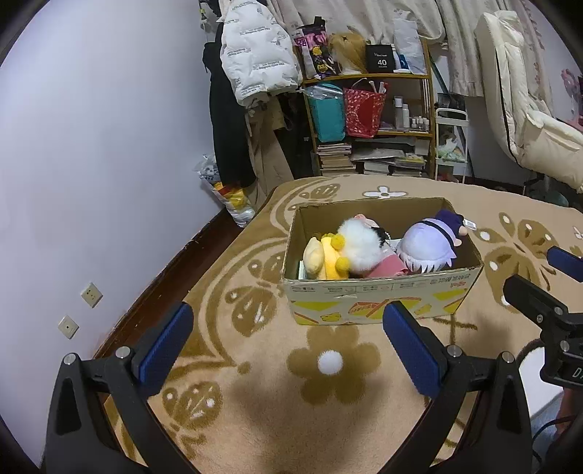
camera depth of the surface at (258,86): 76.2 centimeters
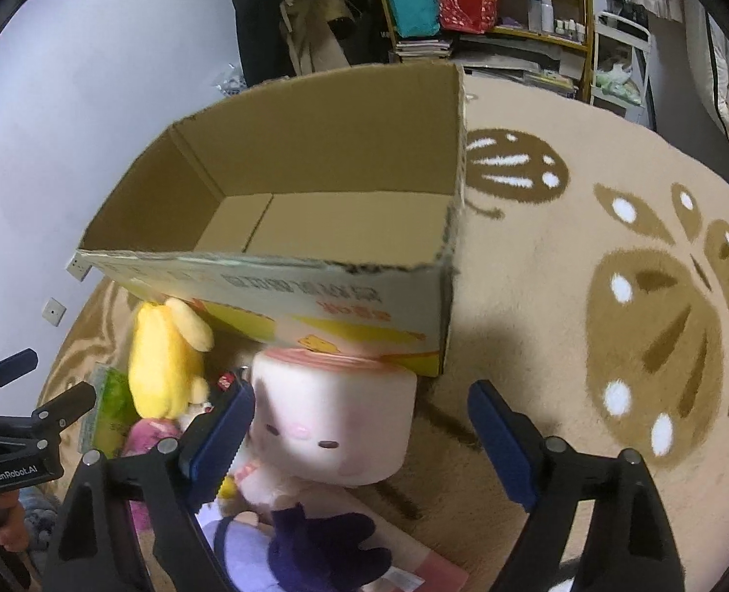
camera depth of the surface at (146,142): 77.9 centimeters
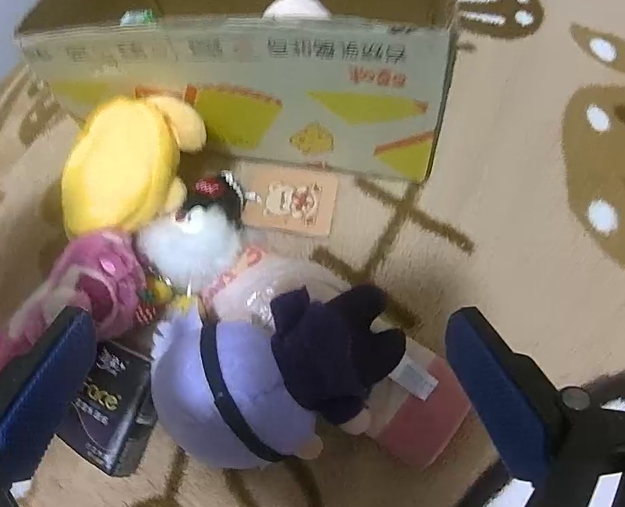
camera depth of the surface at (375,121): 19.0 centimeters
